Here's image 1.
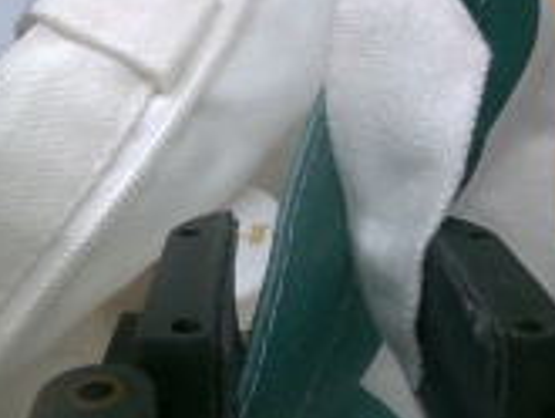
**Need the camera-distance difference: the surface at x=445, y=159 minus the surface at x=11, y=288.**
-37 mm

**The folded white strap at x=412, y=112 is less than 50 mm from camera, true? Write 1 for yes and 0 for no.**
0

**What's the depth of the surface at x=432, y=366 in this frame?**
95 mm

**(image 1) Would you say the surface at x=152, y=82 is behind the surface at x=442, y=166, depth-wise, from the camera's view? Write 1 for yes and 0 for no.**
1

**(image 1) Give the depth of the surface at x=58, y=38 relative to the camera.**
134 mm

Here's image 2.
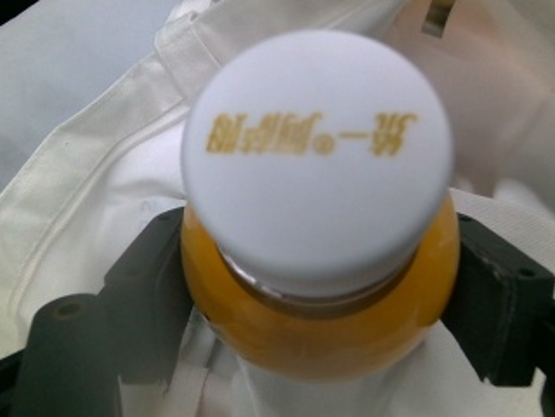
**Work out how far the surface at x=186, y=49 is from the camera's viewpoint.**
172 mm

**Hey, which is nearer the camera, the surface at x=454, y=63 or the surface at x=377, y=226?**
The surface at x=377, y=226

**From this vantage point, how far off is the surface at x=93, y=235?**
193 mm

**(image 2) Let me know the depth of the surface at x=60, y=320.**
63 mm

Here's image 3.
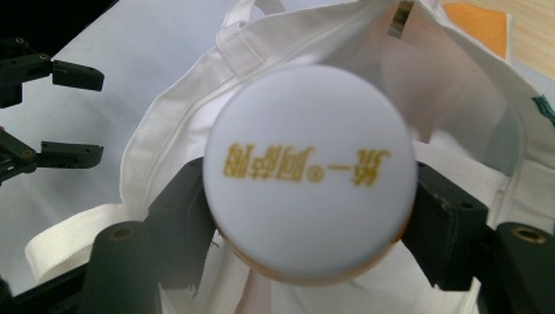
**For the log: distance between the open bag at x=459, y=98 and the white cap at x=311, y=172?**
155 mm

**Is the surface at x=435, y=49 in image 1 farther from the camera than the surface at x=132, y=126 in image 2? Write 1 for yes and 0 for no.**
0

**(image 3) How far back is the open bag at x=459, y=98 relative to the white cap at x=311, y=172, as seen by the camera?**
105 mm

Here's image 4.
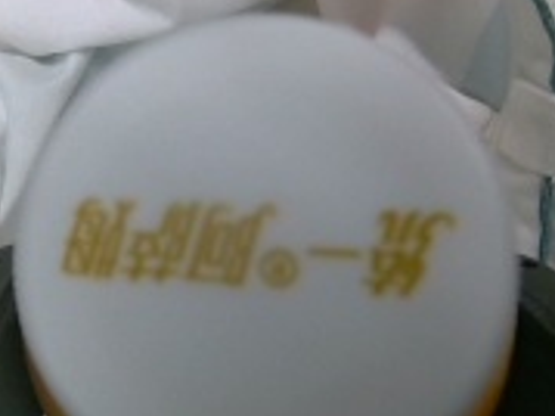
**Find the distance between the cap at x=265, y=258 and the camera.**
74 mm

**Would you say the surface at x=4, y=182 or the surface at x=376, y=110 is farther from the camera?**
The surface at x=4, y=182

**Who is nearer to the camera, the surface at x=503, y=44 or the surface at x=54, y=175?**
The surface at x=54, y=175

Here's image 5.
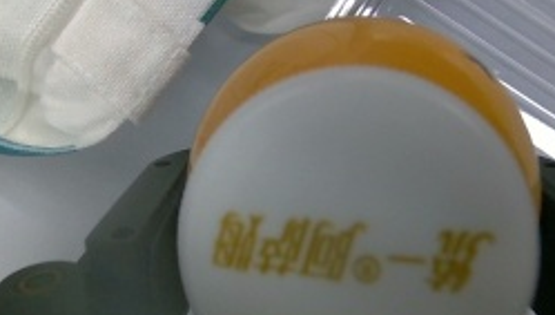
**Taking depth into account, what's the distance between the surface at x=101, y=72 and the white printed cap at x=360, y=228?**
89 mm

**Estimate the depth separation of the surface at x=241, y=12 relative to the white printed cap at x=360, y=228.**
146 mm

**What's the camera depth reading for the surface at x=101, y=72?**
128 mm

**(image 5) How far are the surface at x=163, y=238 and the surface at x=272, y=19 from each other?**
153 mm

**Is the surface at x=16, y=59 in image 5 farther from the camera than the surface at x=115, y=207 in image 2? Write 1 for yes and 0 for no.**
0

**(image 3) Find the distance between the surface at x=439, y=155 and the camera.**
165 mm

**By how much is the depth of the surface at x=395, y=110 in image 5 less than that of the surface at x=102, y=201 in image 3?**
236 mm

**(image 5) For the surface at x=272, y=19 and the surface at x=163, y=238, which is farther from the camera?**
The surface at x=272, y=19

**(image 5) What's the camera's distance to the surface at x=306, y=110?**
67 mm

